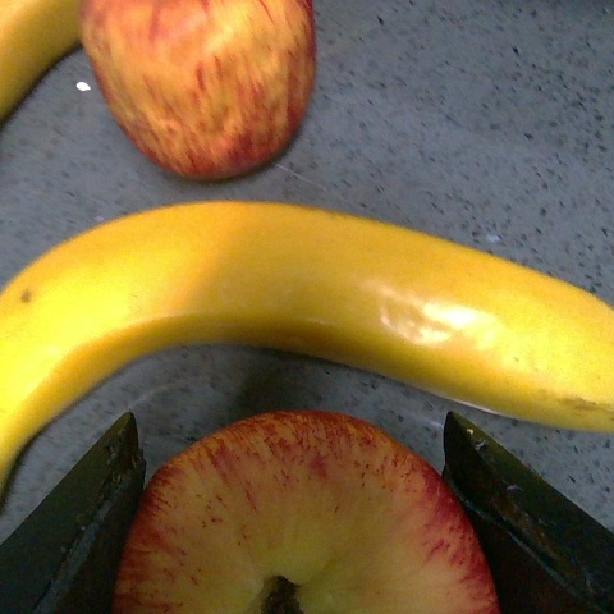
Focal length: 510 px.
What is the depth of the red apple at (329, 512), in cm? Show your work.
True size ≈ 5.1 cm
Opposite edges: (138, 512), (463, 512)
Apparent size = 463 - 138 = 325 px
Depth = focal length · true size / apparent size = 510 · 5.1 / 325 = 8.0 cm
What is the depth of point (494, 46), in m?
0.186
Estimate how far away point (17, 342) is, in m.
0.135
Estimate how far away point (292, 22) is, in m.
0.132
